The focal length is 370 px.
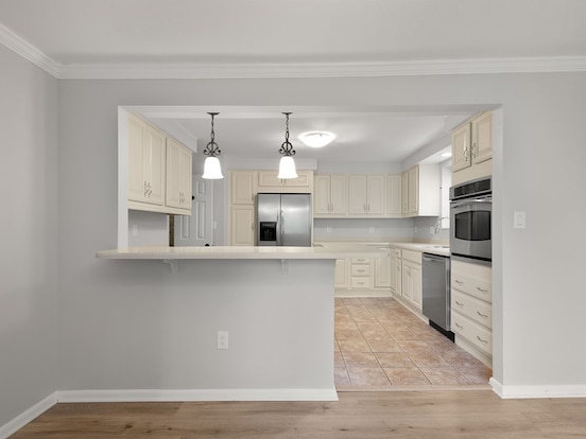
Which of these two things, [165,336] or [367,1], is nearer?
[367,1]

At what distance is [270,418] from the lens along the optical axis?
2256 millimetres

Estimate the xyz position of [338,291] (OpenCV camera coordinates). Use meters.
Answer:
(0.74, 1.17, 6.02)

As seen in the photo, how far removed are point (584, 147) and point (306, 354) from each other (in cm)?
235

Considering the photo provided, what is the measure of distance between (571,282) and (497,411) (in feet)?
3.28

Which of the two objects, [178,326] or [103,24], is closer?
[103,24]

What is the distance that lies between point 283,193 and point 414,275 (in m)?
2.32

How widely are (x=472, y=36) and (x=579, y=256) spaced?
5.30 ft

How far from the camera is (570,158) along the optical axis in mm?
2480

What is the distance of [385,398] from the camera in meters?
2.51

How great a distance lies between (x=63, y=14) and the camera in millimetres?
1899

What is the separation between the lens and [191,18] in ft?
6.36

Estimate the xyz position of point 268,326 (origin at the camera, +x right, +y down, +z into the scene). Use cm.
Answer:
(-17, 73, 254)

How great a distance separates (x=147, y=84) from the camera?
254cm

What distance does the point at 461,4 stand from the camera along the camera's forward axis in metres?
1.81

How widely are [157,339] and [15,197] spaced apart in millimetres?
1231

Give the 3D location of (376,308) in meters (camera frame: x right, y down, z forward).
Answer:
(1.20, 1.28, 5.31)

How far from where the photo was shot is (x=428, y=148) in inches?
197

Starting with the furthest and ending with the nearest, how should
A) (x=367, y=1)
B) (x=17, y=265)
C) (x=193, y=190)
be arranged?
1. (x=193, y=190)
2. (x=17, y=265)
3. (x=367, y=1)

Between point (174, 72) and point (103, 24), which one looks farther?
point (174, 72)

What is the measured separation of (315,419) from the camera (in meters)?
2.25

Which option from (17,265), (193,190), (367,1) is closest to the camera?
(367,1)

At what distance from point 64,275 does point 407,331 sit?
338 cm
